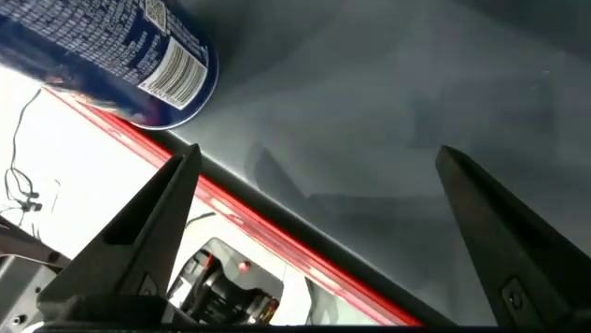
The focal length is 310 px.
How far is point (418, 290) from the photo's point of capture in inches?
5.46

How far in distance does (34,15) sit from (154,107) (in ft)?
0.193

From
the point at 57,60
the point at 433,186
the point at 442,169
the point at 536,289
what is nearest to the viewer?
the point at 536,289

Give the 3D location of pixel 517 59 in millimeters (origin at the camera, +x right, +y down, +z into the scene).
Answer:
(106, -51, 145)

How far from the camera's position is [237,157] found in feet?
0.522

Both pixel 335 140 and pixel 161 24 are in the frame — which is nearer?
pixel 161 24

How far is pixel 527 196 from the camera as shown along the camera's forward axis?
0.137 metres

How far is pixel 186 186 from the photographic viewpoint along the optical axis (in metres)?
0.107

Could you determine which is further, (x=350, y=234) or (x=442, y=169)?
(x=350, y=234)

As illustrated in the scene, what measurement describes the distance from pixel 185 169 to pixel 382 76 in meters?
0.105

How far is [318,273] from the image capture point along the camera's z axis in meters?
0.161

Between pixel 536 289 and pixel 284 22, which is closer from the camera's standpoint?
pixel 536 289

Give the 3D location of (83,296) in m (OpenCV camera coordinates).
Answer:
(-0.043, 0.026, 0.061)

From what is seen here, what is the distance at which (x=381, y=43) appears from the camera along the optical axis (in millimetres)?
155

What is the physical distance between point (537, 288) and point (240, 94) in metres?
0.142

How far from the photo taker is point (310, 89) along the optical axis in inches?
6.20

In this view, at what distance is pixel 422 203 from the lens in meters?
0.143

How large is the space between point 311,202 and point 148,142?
9.6cm

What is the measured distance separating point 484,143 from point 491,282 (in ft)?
0.252

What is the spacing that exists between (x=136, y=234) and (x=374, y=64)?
130mm

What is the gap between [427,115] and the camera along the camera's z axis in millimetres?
148

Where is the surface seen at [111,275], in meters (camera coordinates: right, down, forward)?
(-0.041, 0.024, 0.067)

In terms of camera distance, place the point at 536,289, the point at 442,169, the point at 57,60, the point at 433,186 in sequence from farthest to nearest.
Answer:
the point at 433,186 > the point at 442,169 > the point at 57,60 > the point at 536,289
